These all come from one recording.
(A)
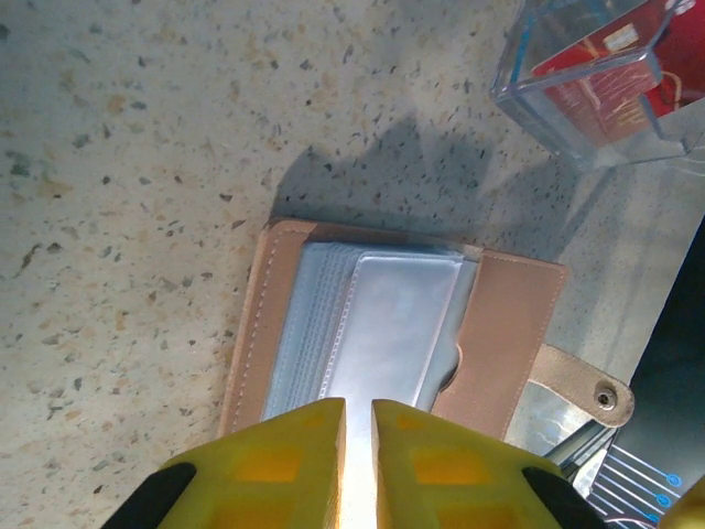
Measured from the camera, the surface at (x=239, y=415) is 4.7 in away.
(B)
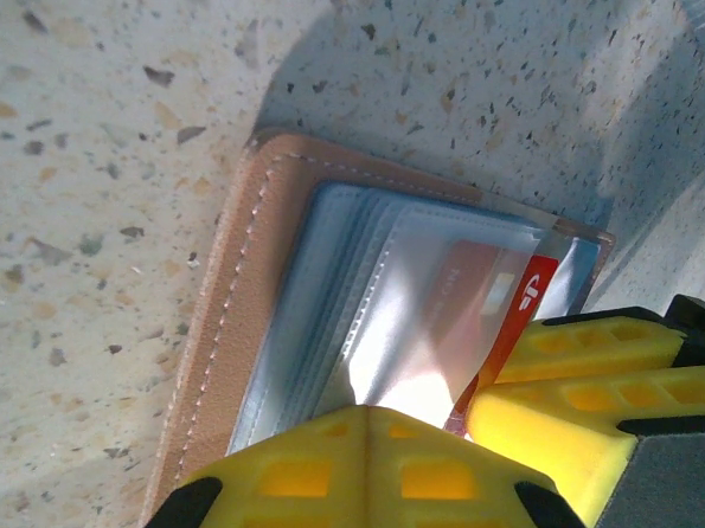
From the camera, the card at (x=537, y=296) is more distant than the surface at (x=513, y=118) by 0.8 in.
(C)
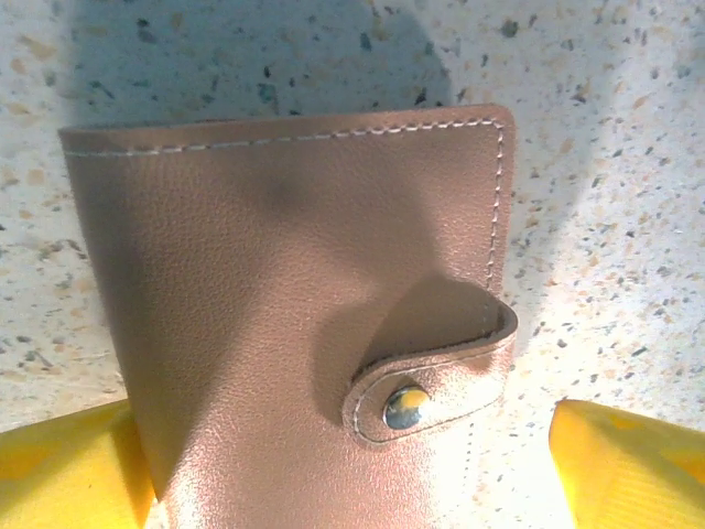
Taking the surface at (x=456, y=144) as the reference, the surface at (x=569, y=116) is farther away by 1.0 in.
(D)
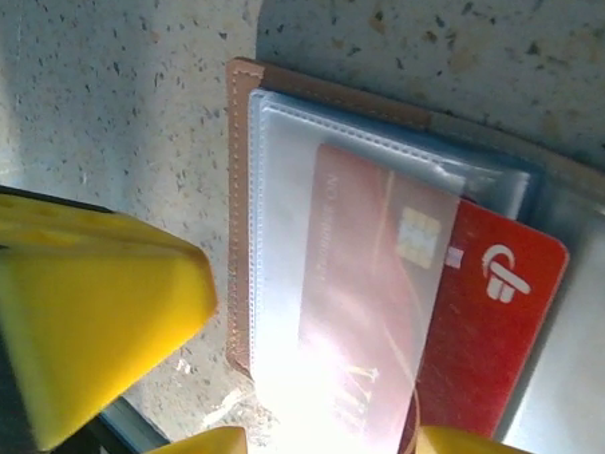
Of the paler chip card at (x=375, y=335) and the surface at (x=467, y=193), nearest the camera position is the surface at (x=467, y=193).
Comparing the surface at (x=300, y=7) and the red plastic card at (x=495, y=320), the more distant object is the surface at (x=300, y=7).
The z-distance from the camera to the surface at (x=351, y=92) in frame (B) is 2.8 in.
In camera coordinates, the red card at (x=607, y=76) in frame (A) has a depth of 5.8 in.
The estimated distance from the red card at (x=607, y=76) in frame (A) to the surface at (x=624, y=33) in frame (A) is 0.5 in.
